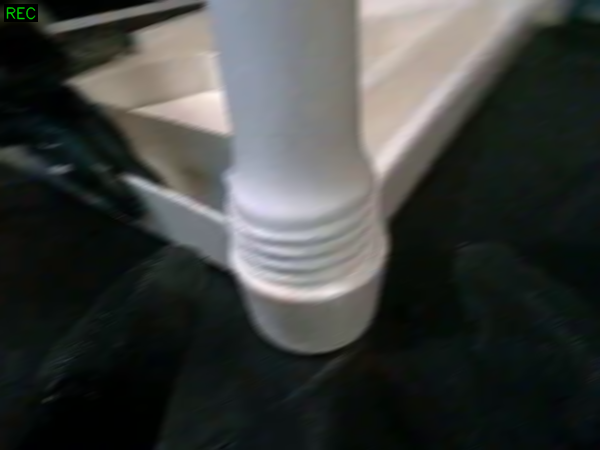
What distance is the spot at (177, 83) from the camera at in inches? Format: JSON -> {"result_in": 12.8}
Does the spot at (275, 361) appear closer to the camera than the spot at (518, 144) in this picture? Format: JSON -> {"result": true}
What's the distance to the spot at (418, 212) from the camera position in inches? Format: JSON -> {"result_in": 8.0}
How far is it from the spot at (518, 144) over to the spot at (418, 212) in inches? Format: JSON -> {"result_in": 4.3}
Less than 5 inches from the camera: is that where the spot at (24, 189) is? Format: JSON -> {"result": false}
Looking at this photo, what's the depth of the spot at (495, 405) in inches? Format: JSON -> {"result_in": 4.8}
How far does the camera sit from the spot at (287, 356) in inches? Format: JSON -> {"result_in": 5.5}
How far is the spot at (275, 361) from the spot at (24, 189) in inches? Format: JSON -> {"result_in": 8.4}
